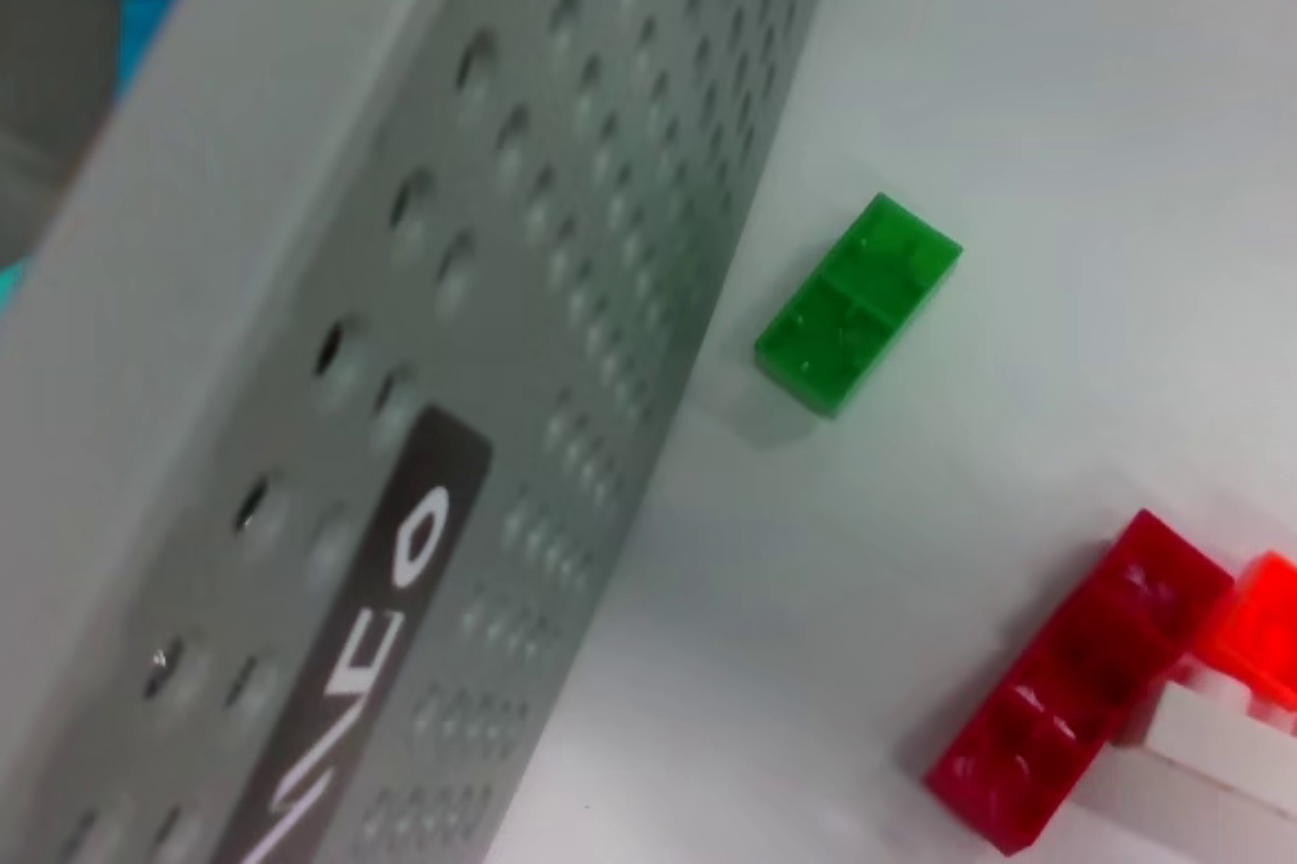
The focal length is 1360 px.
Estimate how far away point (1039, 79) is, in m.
0.223
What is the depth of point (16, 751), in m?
0.052
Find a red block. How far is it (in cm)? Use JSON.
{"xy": [1135, 617], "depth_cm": 18.8}
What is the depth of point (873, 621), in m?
0.200
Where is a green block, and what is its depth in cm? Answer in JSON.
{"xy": [822, 344], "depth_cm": 20.4}
